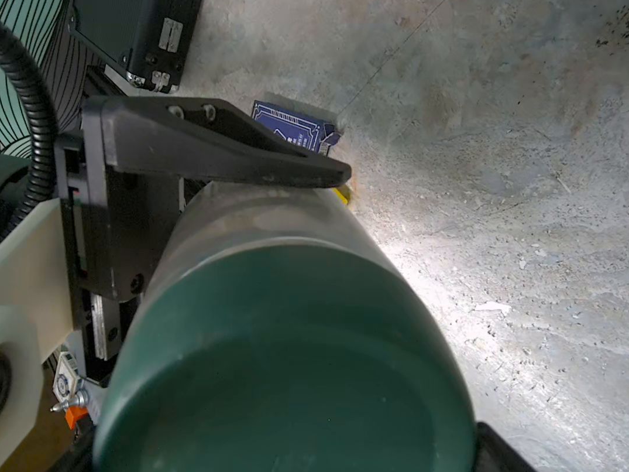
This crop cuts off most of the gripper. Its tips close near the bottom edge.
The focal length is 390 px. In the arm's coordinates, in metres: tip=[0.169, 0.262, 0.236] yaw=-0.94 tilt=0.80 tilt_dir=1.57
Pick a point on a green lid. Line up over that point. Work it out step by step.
Green lid: at (286, 421)
Going straight down, the gripper lands at: (283, 445)
Error right in the picture: about 0.014 m
Error up in the picture: about 0.016 m
Picture right, in the arm's axes = (cos(yaw), sin(yaw)) = (cos(-0.94), sin(-0.94)) = (0.590, -0.808)
Picture up, in the arm's axes = (-sin(yaw), cos(yaw)) = (0.808, 0.590)
Move = error right * picture right + error up * picture up = 0.014 * (0.590, -0.808) + 0.016 * (0.808, 0.590) = (0.021, -0.002) m
Goal = tip + move = (0.169, 0.262) + (0.021, -0.002) = (0.190, 0.260) m
Distance to move = sqrt(0.021^2 + (-0.002)^2) = 0.021 m
Lined up before the move (within 0.02 m)? 0.021 >= 0.02, so no
